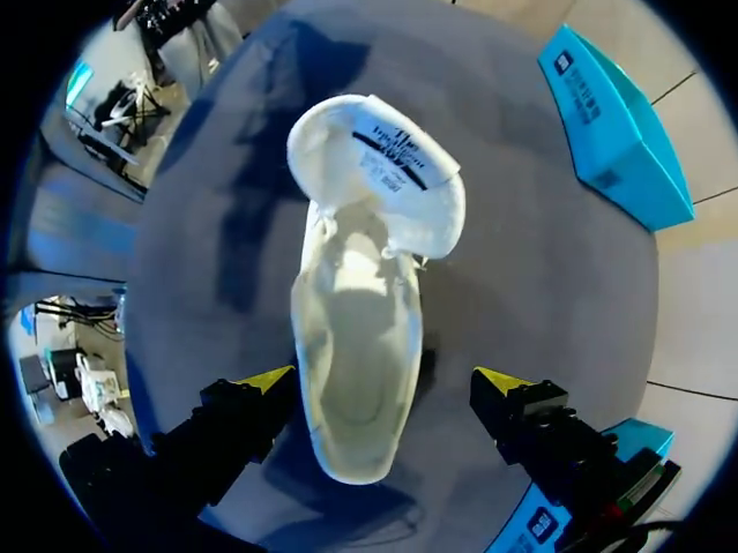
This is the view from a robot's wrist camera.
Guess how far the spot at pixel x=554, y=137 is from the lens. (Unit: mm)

250 mm

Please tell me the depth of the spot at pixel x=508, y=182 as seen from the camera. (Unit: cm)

24.0 cm

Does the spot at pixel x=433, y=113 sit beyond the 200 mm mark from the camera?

yes

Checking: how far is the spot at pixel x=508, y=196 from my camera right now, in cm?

23.8 cm

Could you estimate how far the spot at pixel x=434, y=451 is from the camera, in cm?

20.9 cm

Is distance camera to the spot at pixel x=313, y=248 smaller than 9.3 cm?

no

